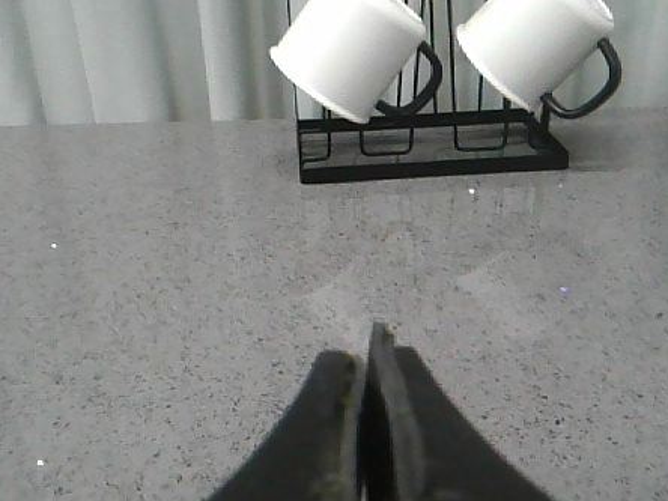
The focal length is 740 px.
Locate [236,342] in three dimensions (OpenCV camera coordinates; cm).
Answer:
(-5.3, 5.0, 40.9)

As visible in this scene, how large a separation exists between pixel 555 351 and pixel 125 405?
0.221 m

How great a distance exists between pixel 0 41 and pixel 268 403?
55.4 centimetres

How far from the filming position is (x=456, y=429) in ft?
0.295

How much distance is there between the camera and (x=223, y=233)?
1.735ft

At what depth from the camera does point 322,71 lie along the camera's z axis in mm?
532

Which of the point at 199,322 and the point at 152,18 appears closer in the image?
the point at 199,322

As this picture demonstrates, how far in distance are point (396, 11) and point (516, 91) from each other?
11.7 cm

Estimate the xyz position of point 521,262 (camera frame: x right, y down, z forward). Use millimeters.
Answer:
(121, 8, 473)

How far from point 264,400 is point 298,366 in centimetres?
3.2

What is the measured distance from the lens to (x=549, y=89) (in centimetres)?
57.1

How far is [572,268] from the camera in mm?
465

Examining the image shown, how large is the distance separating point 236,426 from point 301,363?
0.177 ft

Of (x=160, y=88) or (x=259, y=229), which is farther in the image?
(x=160, y=88)

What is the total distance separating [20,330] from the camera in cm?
43.1

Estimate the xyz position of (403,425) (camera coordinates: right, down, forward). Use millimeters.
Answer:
(9, 21, 91)

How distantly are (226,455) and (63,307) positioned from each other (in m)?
0.173

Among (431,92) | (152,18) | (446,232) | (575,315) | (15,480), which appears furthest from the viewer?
(152,18)

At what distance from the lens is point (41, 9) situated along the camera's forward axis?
2.401 feet

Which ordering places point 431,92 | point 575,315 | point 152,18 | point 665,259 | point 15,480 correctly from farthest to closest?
point 152,18 → point 431,92 → point 665,259 → point 575,315 → point 15,480

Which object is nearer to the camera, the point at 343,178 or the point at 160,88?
the point at 343,178

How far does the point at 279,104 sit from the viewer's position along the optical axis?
0.775m

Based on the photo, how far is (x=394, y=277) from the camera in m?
0.465
